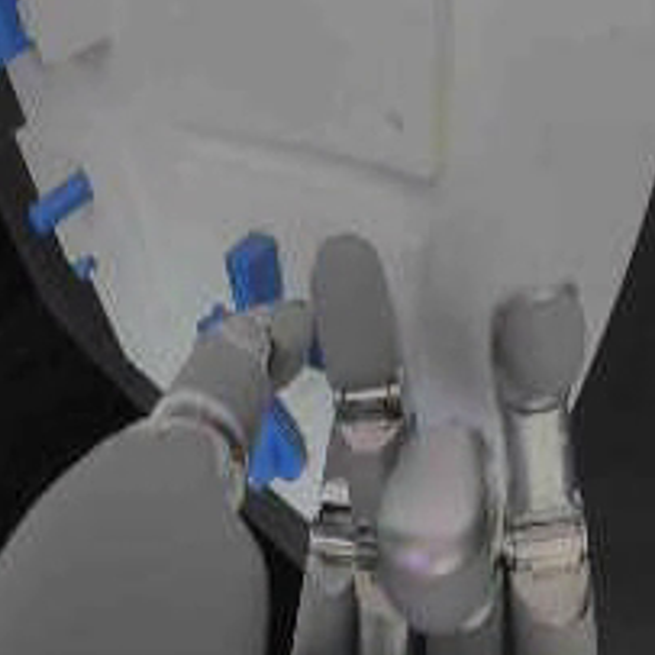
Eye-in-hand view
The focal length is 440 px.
Which of these two is further from the camera: the point at <14, 285>, the point at <401, 195>?

point at <14, 285>

Which one is farther, camera-wise: the point at <8, 285> or the point at <579, 188>?

point at <8, 285>

Say which is nearer to the lens: the point at <411, 288> or the point at <314, 430>.

point at <411, 288>

